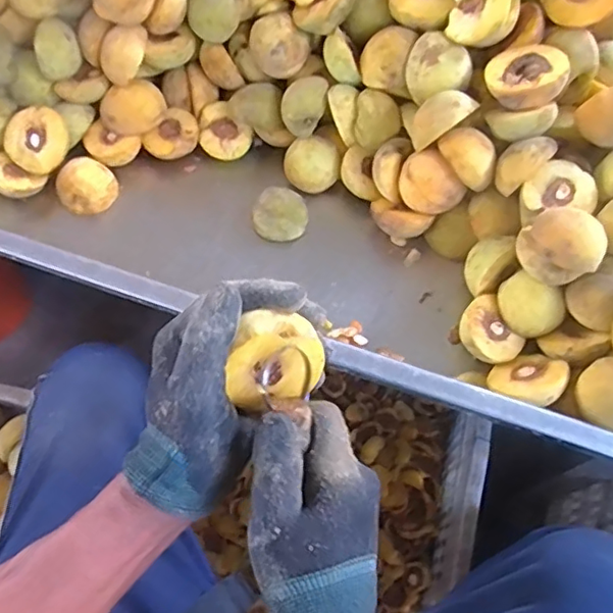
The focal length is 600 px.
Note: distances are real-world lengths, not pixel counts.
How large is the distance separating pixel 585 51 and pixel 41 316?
3.009 feet

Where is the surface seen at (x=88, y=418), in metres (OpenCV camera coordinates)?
(-0.185, 0.095, 0.510)

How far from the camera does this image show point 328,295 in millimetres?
609

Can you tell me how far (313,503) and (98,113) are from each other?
1.756ft

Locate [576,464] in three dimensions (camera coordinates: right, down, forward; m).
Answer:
(0.331, 0.194, 0.733)

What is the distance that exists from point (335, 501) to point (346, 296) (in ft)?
1.044

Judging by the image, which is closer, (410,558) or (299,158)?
(299,158)

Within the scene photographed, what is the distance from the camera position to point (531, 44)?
1.820 ft

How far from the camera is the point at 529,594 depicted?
41.7cm

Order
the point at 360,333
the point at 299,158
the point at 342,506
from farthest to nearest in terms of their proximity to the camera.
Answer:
the point at 299,158
the point at 360,333
the point at 342,506

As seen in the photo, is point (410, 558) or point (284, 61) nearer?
point (284, 61)

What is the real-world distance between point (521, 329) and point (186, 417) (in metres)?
0.343

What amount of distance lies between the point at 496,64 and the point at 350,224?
8.42 inches

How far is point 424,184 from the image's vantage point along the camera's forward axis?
57.7 centimetres

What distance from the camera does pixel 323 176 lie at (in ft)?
2.119

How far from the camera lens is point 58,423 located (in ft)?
1.692

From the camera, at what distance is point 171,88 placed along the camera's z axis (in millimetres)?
684

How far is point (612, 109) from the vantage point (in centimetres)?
51.5

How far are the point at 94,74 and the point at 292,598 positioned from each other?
0.591 metres

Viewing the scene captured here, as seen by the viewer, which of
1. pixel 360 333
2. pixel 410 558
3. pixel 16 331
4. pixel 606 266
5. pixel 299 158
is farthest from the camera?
pixel 16 331

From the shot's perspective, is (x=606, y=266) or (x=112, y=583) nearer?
(x=112, y=583)

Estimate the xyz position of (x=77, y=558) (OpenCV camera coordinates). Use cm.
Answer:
(-12.8, 14.1, 33.8)

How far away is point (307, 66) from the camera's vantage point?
0.646 metres
